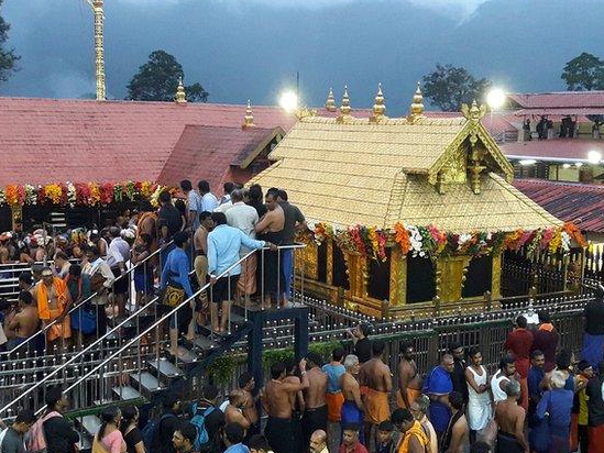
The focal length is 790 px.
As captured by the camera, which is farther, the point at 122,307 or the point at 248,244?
the point at 122,307

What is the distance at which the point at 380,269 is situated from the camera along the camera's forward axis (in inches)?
603

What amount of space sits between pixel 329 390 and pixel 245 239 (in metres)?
2.23

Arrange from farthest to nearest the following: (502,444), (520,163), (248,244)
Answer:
(520,163) > (248,244) > (502,444)

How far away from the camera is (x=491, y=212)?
15611mm

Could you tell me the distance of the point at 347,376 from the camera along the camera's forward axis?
365 inches

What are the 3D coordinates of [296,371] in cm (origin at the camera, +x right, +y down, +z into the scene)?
(-7, 183, 1008)

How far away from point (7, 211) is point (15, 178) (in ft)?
3.67

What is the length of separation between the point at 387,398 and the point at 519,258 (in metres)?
9.03

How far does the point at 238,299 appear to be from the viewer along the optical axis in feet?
36.6

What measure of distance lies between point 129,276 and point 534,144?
24704mm

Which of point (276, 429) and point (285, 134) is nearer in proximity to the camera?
point (276, 429)

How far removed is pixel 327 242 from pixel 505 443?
821 cm

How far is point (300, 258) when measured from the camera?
16.3 metres

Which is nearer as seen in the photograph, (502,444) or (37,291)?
(502,444)

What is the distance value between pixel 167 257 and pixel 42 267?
7.87ft

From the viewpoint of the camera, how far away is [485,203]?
15.8 m

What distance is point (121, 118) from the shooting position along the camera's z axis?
88.1 feet

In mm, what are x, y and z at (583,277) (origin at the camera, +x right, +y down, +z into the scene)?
(6396, 1162, 17811)

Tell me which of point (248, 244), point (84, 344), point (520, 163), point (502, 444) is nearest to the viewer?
point (502, 444)

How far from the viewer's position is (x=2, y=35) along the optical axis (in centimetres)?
5760

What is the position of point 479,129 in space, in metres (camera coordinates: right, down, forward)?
(3.46, -1.90, 15.32)

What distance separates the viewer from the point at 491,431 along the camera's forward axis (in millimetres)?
9304
